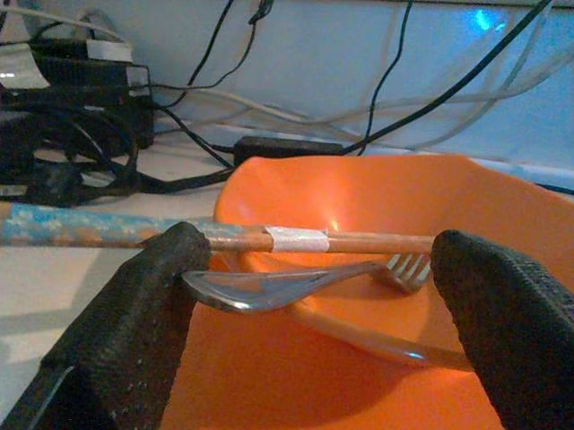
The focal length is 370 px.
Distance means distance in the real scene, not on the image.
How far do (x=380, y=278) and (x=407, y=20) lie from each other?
1.059 ft

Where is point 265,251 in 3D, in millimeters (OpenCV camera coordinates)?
(-9, 13, 138)

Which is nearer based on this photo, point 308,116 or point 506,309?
point 506,309

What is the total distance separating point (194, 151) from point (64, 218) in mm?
411

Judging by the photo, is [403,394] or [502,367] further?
[403,394]

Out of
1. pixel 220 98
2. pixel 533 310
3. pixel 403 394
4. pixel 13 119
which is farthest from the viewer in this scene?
pixel 220 98

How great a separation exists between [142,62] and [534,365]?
566mm

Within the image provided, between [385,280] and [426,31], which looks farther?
[426,31]

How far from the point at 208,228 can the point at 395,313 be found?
4.50 inches

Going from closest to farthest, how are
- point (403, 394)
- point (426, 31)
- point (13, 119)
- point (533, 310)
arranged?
point (533, 310) → point (403, 394) → point (13, 119) → point (426, 31)

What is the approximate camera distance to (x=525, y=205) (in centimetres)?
21.1

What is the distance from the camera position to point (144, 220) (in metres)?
0.113

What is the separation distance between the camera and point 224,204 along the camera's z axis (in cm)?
18.3

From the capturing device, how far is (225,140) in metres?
0.501

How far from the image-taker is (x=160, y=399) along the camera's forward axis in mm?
71

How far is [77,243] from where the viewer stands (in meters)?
0.100

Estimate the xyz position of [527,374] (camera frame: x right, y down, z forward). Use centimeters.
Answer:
(4.1, 2.7, 6.2)

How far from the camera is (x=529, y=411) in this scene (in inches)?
2.45

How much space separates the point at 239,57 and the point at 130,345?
464mm

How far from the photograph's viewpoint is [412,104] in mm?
423

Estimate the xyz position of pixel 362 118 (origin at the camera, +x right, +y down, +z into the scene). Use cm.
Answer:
(9.1, -12.3, 44.7)

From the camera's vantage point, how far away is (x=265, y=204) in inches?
8.37

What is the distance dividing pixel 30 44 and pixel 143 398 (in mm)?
528
